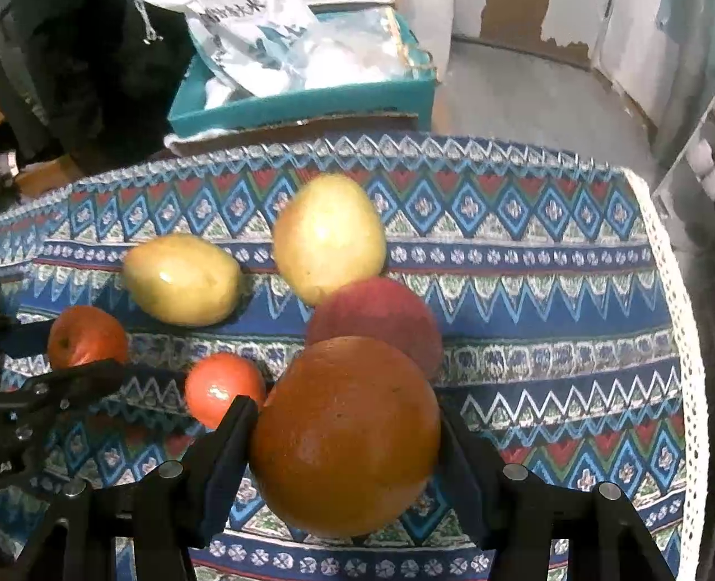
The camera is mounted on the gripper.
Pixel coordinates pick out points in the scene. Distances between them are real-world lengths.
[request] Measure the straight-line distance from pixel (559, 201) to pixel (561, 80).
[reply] Straight line: 51.5 inches.
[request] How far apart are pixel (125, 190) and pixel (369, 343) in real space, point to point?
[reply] Roughly 12.0 inches.
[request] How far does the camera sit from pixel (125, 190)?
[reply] I'd estimate 10.6 inches.
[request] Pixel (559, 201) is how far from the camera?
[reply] Roughly 9.6 inches.
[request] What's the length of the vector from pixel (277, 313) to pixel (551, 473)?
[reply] approx 8.3 inches
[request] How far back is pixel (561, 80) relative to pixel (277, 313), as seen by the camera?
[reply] Around 31.7 inches deeper.
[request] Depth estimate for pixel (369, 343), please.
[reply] Depth: 3.9 inches.
